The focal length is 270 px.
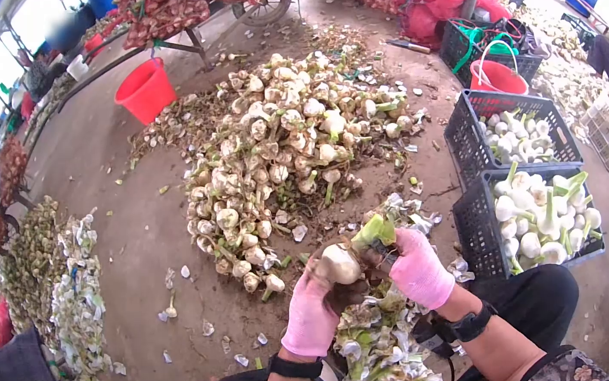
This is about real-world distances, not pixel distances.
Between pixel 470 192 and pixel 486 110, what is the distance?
34.7 cm

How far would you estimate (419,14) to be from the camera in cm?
109.4

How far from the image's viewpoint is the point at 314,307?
27.0cm

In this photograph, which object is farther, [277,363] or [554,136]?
[554,136]

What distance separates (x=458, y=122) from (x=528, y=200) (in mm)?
386

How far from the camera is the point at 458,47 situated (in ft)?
3.14

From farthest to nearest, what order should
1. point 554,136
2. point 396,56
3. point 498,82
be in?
point 396,56
point 498,82
point 554,136

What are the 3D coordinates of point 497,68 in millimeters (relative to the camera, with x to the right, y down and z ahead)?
(774, -535, 800)

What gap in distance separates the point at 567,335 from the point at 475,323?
34.22 inches

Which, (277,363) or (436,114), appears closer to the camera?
(277,363)

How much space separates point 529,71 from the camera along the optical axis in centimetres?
85.6

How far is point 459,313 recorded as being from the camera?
0.24m

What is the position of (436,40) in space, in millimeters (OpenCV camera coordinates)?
(628, -780, 1058)

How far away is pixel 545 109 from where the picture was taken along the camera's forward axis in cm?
65.4

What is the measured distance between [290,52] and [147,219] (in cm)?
104.5

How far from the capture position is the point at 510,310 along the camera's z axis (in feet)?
1.08

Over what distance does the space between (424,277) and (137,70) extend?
1404 mm

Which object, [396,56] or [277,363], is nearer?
[277,363]

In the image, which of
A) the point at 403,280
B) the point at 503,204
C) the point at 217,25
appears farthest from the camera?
the point at 217,25

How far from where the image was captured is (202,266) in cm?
83.4

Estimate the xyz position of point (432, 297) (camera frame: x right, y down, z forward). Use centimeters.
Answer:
(13.7, 11.7, 24.7)

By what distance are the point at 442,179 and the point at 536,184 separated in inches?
13.36

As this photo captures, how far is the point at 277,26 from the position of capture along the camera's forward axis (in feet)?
4.72
